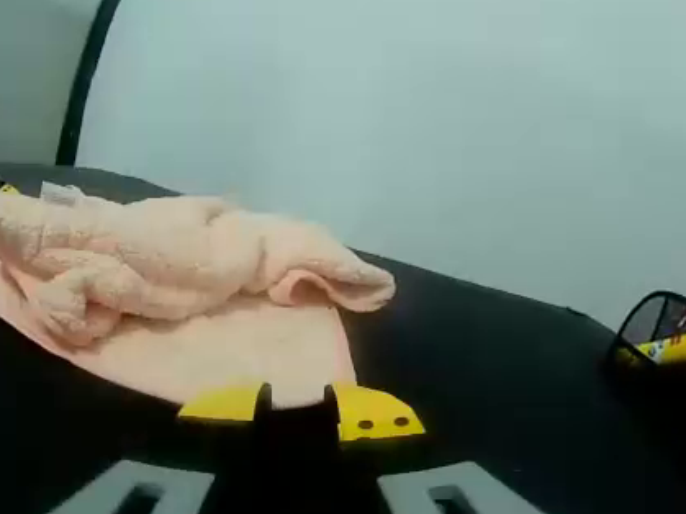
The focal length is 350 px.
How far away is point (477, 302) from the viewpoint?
0.433 m

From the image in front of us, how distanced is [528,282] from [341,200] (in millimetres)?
366

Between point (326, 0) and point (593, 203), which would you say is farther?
point (326, 0)

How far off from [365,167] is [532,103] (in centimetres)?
32.9

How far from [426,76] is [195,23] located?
56.6cm

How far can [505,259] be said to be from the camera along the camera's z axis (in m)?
0.546

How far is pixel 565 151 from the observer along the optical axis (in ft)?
1.604

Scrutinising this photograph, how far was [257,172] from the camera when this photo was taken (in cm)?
64.1

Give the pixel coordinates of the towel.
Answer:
[190, 306]

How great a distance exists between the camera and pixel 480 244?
0.555m

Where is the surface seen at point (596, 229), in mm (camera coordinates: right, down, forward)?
(457, -34, 492)

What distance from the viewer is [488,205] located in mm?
542

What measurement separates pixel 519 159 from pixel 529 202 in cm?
7.3

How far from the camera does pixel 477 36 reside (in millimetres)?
495

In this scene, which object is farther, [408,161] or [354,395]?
[408,161]

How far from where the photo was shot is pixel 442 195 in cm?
56.1

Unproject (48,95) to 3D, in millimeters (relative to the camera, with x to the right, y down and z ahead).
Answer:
(-879, -469, 662)
